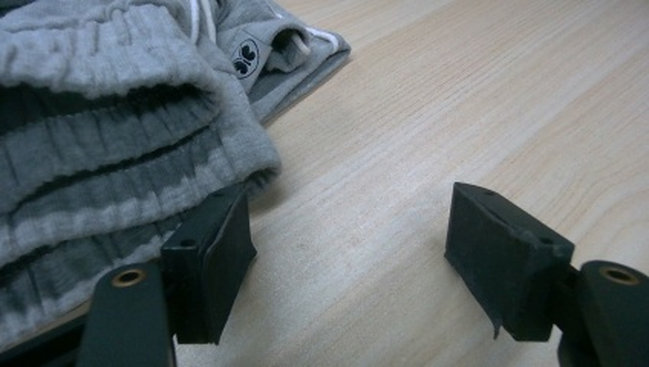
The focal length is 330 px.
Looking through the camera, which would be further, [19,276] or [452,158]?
[452,158]

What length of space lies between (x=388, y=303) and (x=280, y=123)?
0.08 meters

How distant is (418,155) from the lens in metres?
0.13

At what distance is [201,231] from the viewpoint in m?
0.07

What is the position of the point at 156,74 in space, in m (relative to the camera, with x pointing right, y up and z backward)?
(-0.037, 0.024, -0.073)

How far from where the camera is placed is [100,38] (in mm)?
80

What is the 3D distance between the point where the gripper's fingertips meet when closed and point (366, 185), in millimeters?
10

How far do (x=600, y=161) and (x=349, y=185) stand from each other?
9.8 centimetres

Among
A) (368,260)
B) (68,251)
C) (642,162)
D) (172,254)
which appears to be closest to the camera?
(172,254)

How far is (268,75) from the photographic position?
0.438ft

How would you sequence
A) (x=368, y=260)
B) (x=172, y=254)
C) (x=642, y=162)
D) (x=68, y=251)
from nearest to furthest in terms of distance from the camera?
1. (x=172, y=254)
2. (x=68, y=251)
3. (x=368, y=260)
4. (x=642, y=162)

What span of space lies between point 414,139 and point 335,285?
65mm

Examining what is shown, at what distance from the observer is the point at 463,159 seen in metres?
0.13

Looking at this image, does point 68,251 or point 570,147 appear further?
point 570,147

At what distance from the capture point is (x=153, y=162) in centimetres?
8.6

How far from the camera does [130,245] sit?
0.09 metres

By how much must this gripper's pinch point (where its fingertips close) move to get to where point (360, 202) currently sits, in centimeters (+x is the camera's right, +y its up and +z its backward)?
(0.2, 0.0, -0.3)

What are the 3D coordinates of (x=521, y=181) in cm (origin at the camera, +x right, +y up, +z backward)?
(7.3, 0.1, -12.1)

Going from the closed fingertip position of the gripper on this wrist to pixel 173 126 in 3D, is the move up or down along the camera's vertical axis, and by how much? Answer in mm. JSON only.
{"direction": "up", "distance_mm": 21}

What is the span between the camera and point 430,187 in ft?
0.39

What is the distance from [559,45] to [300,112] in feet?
0.44

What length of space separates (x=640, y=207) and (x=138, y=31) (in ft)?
0.55

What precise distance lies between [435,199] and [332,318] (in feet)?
0.18

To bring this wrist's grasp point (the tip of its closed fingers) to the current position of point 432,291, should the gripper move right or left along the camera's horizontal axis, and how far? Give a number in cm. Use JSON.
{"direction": "right", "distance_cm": 2.3}

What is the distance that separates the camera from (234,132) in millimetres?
99

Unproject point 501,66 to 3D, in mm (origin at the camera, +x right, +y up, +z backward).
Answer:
(83, 54, -153)

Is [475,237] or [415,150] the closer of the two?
[475,237]
